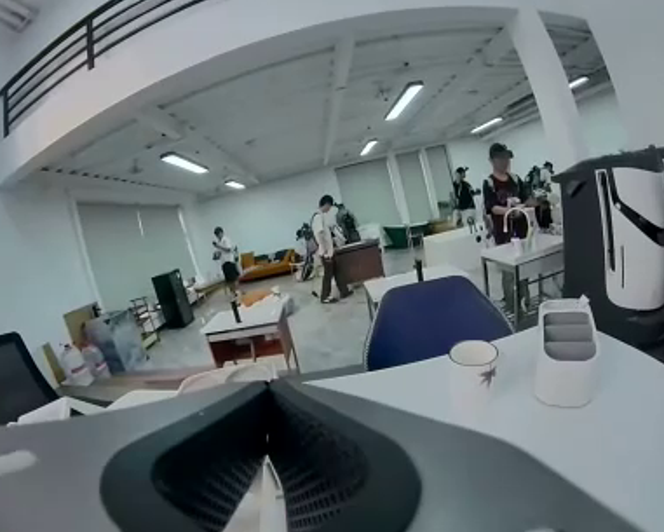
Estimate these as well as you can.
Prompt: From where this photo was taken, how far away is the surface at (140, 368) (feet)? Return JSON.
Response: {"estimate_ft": 8.5}

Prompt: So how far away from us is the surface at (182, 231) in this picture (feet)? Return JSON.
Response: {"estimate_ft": 17.0}

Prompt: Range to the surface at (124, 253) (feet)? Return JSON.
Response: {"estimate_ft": 11.2}

